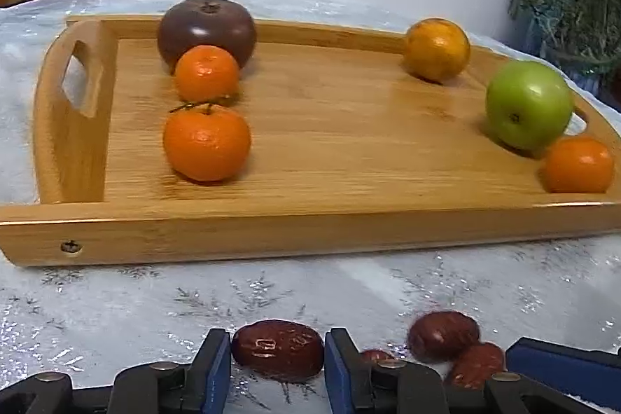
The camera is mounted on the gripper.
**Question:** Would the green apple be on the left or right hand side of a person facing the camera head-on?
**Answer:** left

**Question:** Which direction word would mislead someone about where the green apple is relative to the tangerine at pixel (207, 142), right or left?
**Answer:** left

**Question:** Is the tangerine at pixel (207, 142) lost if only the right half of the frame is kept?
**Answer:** yes

